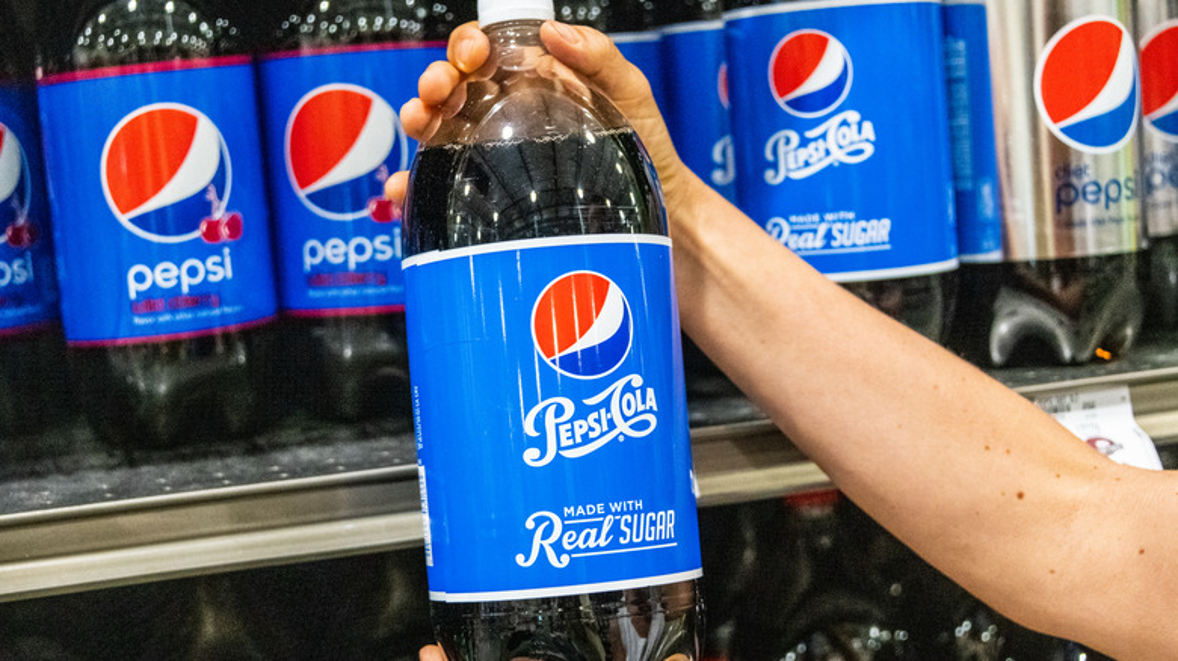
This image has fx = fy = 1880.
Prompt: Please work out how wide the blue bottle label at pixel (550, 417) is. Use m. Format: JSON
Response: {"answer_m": 0.100}

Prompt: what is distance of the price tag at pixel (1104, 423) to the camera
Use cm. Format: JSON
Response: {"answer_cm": 89.5}

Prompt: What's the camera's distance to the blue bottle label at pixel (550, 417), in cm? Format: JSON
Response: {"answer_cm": 69.4}

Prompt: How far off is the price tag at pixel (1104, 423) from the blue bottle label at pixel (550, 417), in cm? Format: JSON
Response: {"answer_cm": 32.8}

